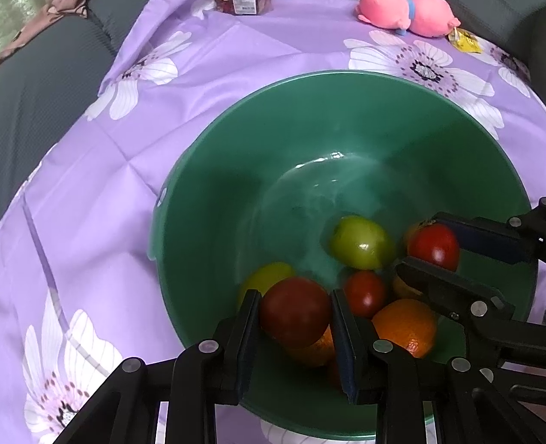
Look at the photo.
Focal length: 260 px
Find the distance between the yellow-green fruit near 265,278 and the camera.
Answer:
Looks like 15.5 cm.
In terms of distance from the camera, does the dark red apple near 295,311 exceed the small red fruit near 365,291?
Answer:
nope
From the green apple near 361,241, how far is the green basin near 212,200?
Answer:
That's roughly 9.5 cm.
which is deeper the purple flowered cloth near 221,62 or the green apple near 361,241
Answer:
The purple flowered cloth lies farther out.
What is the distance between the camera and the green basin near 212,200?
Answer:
The green basin near 212,200 sits about 16.4 cm away.
